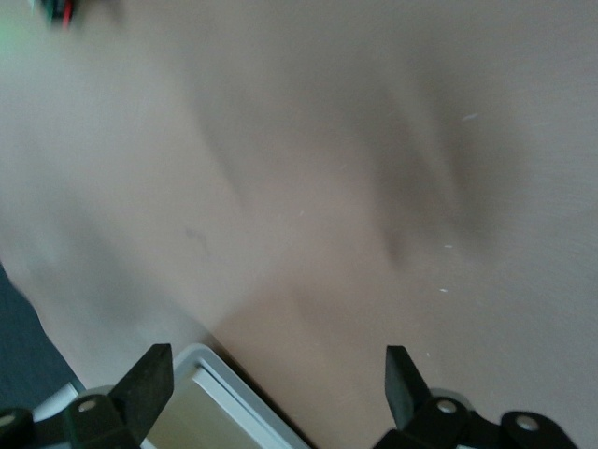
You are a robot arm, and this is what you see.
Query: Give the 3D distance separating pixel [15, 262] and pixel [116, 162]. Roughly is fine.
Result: 15 inches
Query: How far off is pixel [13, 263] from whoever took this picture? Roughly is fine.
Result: 21 inches
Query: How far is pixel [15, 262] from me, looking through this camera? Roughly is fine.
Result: 20 inches
